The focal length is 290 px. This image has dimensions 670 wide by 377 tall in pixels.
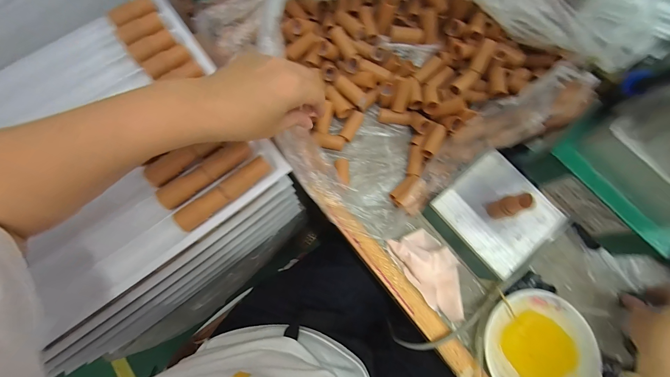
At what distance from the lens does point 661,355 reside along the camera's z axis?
0.279 meters

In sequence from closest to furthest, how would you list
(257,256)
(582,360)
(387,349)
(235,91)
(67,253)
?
(235,91)
(67,253)
(582,360)
(387,349)
(257,256)

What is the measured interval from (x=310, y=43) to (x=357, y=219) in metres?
0.259

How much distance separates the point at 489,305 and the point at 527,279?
68mm

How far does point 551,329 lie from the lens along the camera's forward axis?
1.136ft

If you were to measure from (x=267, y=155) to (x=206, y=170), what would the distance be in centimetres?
6.8

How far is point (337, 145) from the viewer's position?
41.0 cm

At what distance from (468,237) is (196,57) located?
0.404 metres

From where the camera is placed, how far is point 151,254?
12.18 inches

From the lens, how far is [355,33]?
424mm

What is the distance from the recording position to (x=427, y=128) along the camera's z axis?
0.410 metres

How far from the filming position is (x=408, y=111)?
426 mm

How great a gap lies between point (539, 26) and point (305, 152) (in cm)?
32.4

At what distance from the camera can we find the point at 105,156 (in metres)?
0.212

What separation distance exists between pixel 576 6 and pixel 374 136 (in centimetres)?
29.2

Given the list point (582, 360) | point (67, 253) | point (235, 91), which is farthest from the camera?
point (582, 360)

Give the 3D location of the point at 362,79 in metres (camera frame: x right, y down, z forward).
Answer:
(0.039, -0.156, 0.410)

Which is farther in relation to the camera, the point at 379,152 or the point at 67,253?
the point at 379,152

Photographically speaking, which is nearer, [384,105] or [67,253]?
[67,253]

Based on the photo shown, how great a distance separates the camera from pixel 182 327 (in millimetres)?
598

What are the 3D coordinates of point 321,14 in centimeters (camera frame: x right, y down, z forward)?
(-2.1, -26.5, 43.7)

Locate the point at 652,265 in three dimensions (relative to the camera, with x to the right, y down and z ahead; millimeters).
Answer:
(429, 104, 387)

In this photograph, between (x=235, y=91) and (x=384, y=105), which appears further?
(x=384, y=105)
